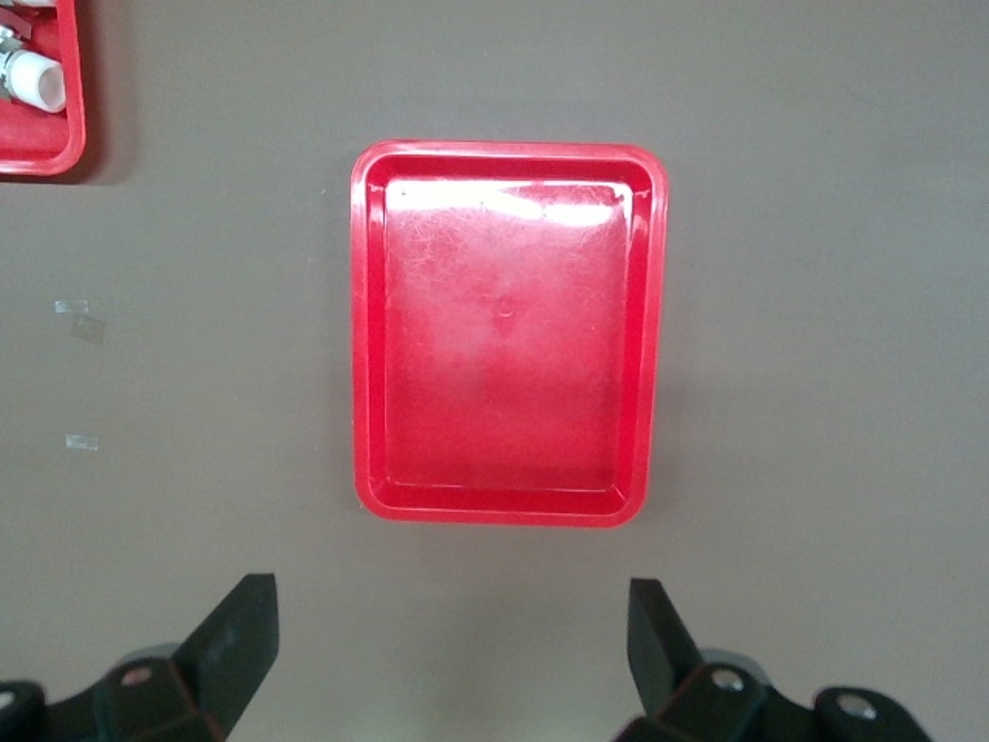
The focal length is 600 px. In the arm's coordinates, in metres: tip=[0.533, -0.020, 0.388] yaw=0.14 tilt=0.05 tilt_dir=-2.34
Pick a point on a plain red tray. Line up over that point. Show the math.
Plain red tray: pixel (506, 277)
Where the gripper would land: (497, 377)
Offset right in the picture ~ 0.009 m
Offset up in the picture ~ 0.091 m
Picture right, in the arm's axes = (cos(yaw), sin(yaw)) = (cos(0.14), sin(0.14)) = (0.990, 0.140)
Picture up, in the arm's axes = (-sin(yaw), cos(yaw)) = (-0.140, 0.990)
Move = offset right * picture right + offset up * picture up = 0.009 * (0.990, 0.140) + 0.091 * (-0.140, 0.990) = (-0.004, 0.091) m
Target = tip + move = (0.533, -0.020) + (-0.004, 0.091) = (0.529, 0.071) m
Length of the move = sqrt((-0.004)**2 + 0.091**2) = 0.091 m
Already lined up (within 0.02 m)? 0.091 >= 0.02, so no
